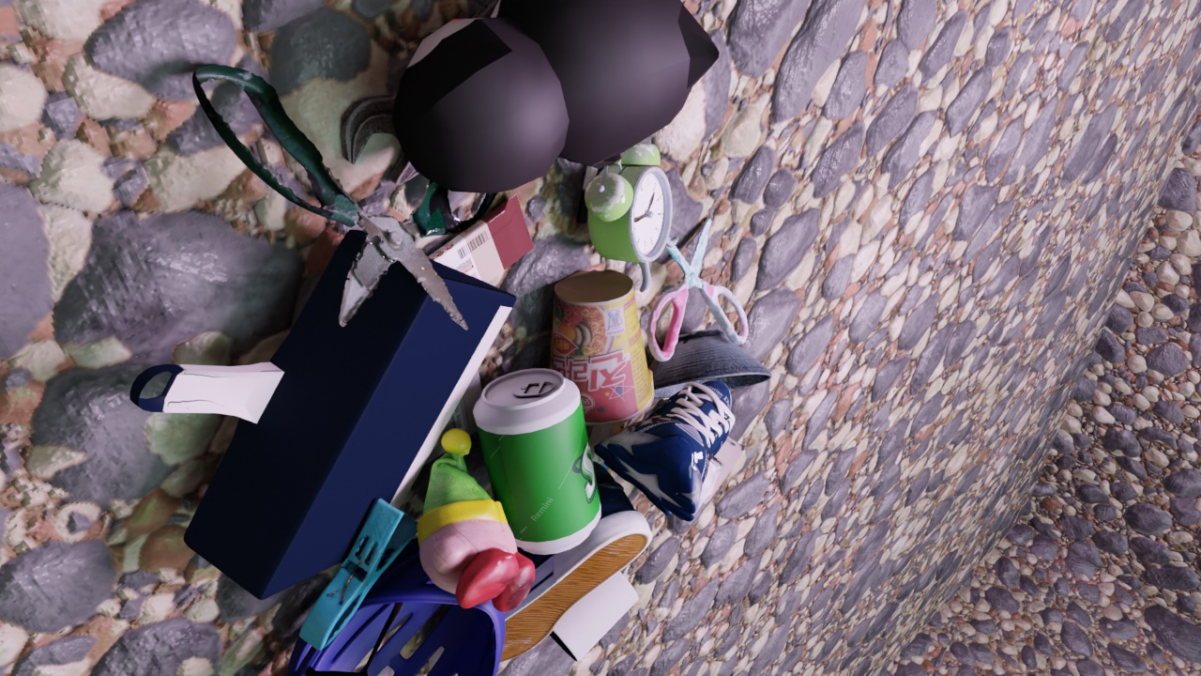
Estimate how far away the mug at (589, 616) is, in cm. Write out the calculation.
Opposite edges: (562, 647), (628, 580)
Real size parallel to the image plane ≈ 10.8 cm
Size in pixels = √((628 − 562)² + (647 − 580)²) = 94 px
Focal length ≈ 860 px
Distance from the camera = focal length × real size ÷ size in pixels = 860 × 10.8 ÷ 94 = 98.8 cm
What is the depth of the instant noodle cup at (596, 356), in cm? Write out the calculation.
Opposite edges: (582, 271), (613, 423)
Real size parallel to the image plane ≈ 13.6 cm
Size in pixels = √((613 − 582)² + (423 − 271)²) = 155 px
Distance from the camera = focal length × real size ÷ size in pixels = 860 × 13.6 ÷ 155 = 75.5 cm
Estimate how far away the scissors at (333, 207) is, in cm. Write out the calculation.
Opposite edges: (193, 72), (467, 328)
Real size parallel to the image plane ≈ 22.2 cm
Size in pixels = √((467 − 193)² + (328 − 72)²) = 375 px
Distance from the camera = focal length × real size ÷ size in pixels = 860 × 22.2 ÷ 375 = 50.9 cm
